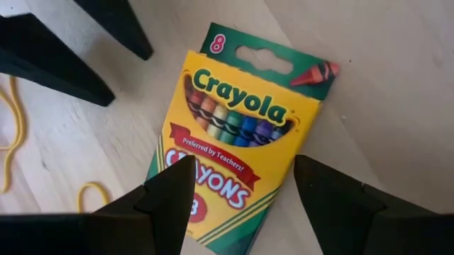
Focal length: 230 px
in the cam frame, jaws up or down toward the yellow-green Crayola crayon box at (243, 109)
Answer in a sentence.
=> Move the hand up.
